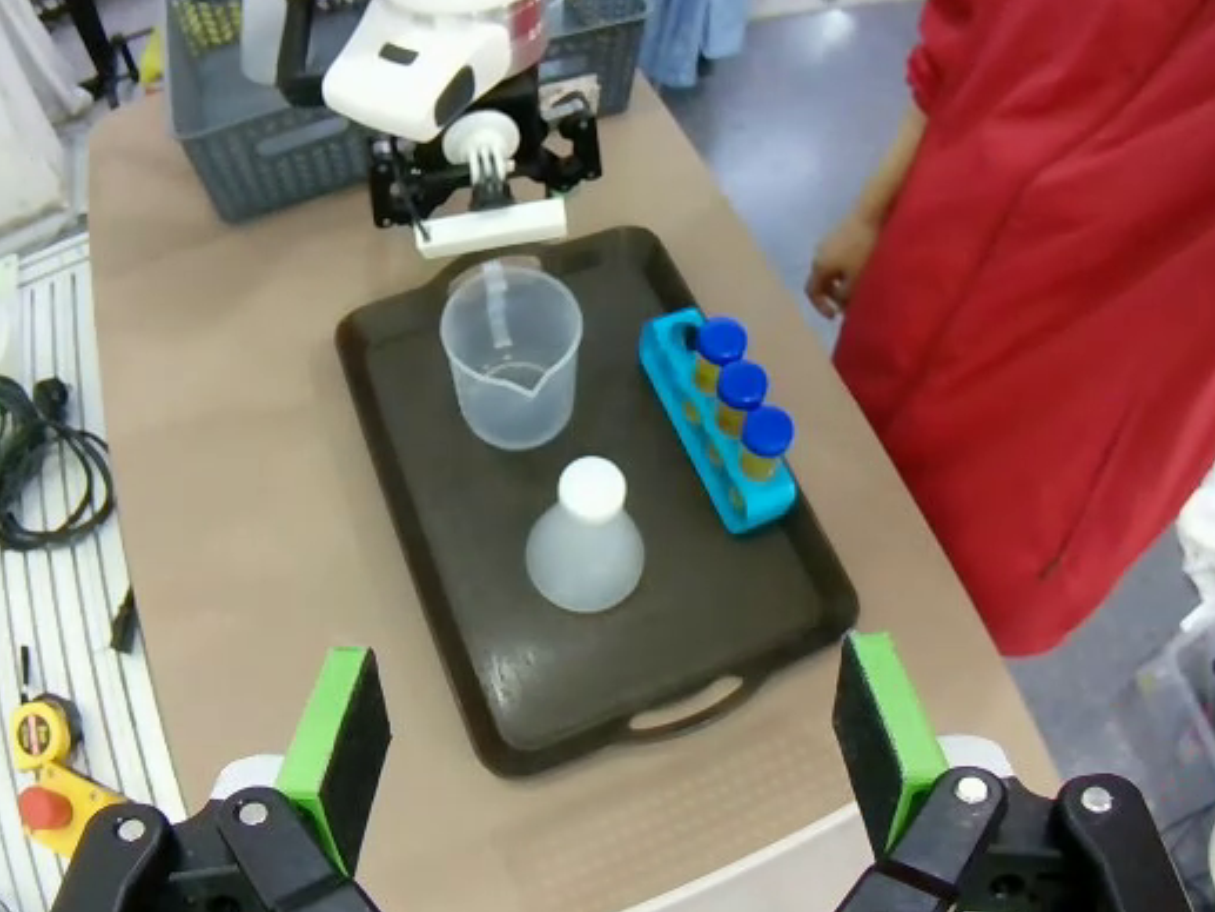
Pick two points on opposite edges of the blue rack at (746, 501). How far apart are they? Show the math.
Physical span ≈ 17.4 cm
Opposite edges: (662, 317), (770, 523)
Span in pixels = √((770 - 662)² + (523 - 317)²) = 233 px
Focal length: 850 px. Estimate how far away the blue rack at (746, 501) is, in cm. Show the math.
Distance = focal length · physical span / span in pixels = 850 · 17.4 / 233 = 63.5 cm
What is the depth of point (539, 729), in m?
0.56
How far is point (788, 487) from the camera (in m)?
0.58
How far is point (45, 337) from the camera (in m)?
0.84
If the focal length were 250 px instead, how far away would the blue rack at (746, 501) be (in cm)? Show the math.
Distance = focal length · physical span / span in pixels = 250 · 17.4 / 233 = 18.7 cm
